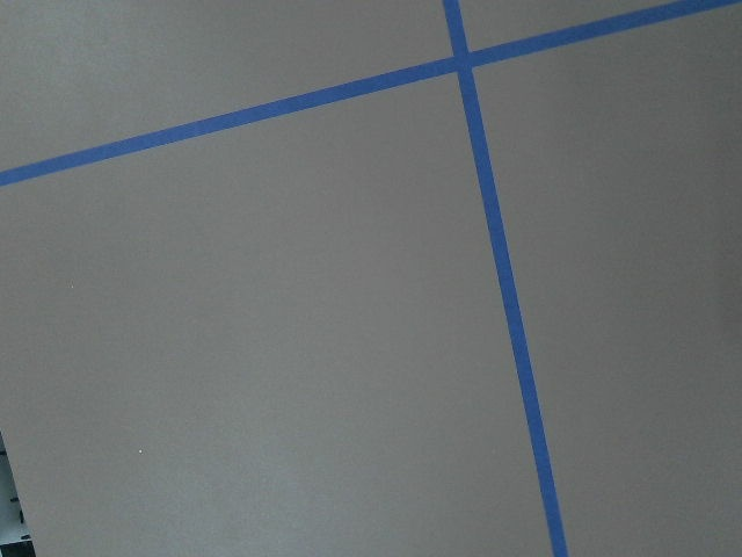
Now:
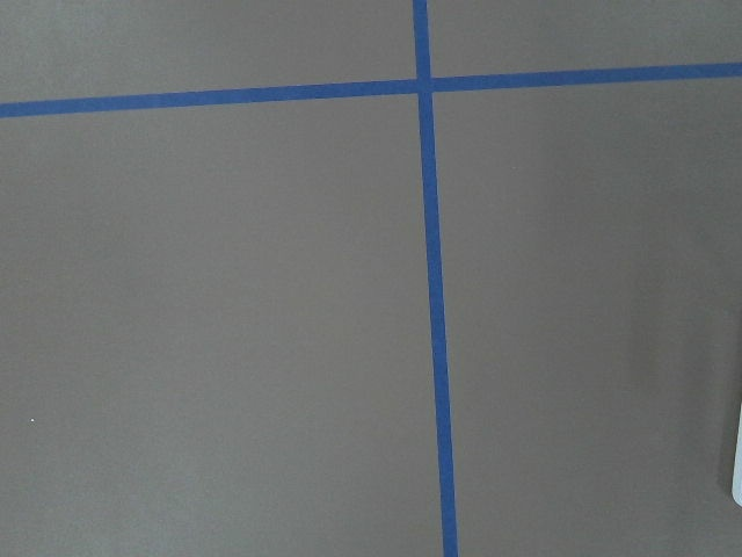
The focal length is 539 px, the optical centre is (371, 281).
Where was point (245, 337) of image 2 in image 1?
[321, 347]
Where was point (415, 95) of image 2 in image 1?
[454, 74]
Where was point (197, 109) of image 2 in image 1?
[237, 130]
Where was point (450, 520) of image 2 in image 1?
[551, 497]
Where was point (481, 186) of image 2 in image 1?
[539, 158]
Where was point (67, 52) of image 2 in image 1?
[102, 96]
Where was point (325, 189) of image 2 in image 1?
[376, 189]
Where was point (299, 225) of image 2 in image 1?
[356, 230]
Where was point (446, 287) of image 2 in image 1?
[516, 269]
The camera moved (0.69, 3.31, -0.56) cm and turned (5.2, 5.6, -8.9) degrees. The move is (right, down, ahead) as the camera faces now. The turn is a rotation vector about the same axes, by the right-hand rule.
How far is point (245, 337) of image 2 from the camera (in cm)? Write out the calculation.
Match in image 1: (321, 347)
Lens distortion: small
With the camera's turn undone = (321, 347) rotated by (-5.2, -5.6, 8.9) degrees = (252, 386)
Shift in y = 386 − 337 = 49 px
Pixels from centre = 386 − 281 = 105 px
Depth = (focal length × move down − pixels from centre × move ahead) ÷ shift = (539 × 3.31 − 105 × (-0.56)) ÷ 49 = (1784.09 − (-58.8)) ÷ 49 = 1842.89 ÷ 49 = 37.6 cm
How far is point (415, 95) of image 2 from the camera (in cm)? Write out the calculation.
Match in image 1: (454, 74)
Lens distortion: small
With the camera's turn undone = (454, 74) rotated by (-5.2, -5.6, 8.9) degrees = (425, 141)
Shift in y = 141 − 95 = 46 px
Pixels from centre = 141 − 281 = -140 px
Depth = (focal length × move down − pixels from centre × move ahead) ÷ shift = (539 × 3.31 − (-140) × (-0.56)) ÷ 46 = (1784.09 − 78.4) ÷ 46 = 1705.69 ÷ 46 = 37.1 cm
